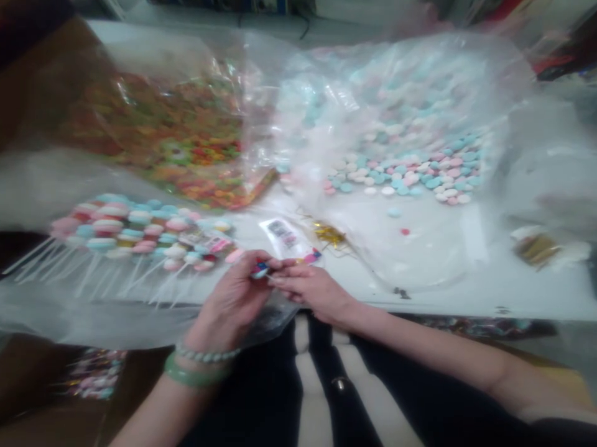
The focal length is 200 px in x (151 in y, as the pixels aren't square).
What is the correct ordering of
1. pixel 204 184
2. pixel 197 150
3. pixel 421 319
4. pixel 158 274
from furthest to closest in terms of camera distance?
pixel 421 319 → pixel 197 150 → pixel 204 184 → pixel 158 274

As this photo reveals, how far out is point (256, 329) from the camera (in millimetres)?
291

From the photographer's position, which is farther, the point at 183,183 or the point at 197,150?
the point at 197,150

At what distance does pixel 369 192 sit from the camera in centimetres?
44.3

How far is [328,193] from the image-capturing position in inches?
16.90

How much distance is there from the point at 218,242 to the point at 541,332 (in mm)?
971

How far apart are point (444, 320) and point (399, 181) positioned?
0.542 metres

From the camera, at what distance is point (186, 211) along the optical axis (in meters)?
0.412

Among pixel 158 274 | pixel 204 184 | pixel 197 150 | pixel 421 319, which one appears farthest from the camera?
pixel 421 319

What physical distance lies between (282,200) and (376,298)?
0.320 m

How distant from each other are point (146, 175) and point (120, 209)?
178mm

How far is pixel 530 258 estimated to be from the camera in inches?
14.51

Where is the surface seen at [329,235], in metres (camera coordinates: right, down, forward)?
(0.064, 0.033, 0.393)

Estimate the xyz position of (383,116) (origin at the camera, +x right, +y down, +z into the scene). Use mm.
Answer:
(180, -300, 410)

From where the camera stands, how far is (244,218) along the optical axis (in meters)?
0.416

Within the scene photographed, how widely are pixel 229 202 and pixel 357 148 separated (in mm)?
316

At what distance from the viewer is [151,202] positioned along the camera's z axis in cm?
41.3

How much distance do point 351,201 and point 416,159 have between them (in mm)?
206

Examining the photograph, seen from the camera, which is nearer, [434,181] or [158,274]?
[158,274]

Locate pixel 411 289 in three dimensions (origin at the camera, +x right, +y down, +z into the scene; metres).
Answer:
(0.211, 0.163, 0.350)

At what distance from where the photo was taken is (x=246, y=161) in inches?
16.38

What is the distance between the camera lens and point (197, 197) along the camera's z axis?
41.2 centimetres

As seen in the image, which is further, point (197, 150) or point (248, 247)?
point (197, 150)
